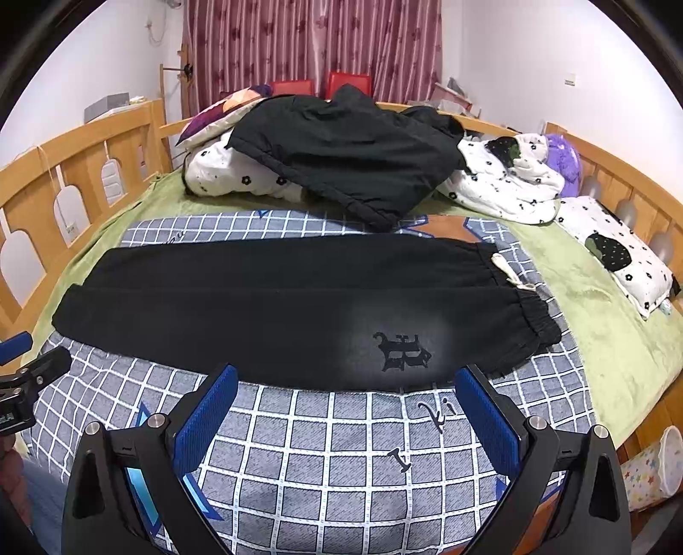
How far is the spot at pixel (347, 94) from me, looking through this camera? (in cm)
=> 55.2 cm
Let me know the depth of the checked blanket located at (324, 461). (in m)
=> 0.226 m
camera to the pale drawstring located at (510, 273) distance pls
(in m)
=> 0.415 m
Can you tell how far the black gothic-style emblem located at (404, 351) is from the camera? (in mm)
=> 311 mm
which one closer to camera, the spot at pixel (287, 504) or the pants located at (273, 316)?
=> the spot at pixel (287, 504)
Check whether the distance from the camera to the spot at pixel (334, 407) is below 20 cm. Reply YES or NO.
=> NO
